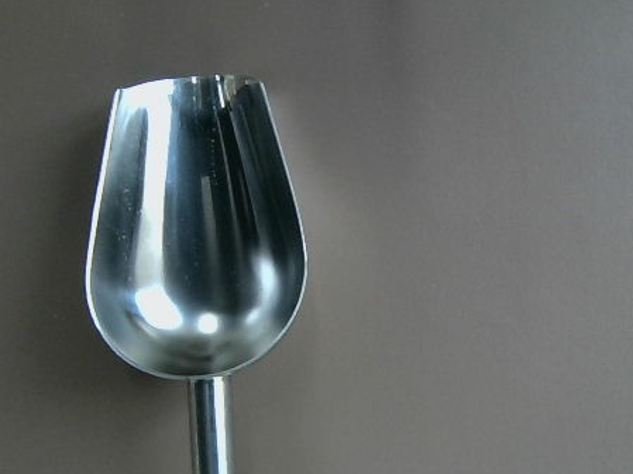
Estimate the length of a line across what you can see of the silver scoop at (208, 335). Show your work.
Physical size: about 7.7 cm
Edges: (93, 319), (272, 345)
Apparent size = sqrt((272 - 93)^2 + (345 - 319)^2) = 181 px
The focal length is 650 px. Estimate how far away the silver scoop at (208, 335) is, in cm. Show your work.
Depth = focal length * physical size / apparent size = 650 * 7.7 / 181 = 27.7 cm
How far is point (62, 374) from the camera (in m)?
0.327
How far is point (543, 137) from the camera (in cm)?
32.3
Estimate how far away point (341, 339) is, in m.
0.327
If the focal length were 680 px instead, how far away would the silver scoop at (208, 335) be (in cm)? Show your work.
Depth = focal length * physical size / apparent size = 680 * 7.7 / 181 = 28.9 cm
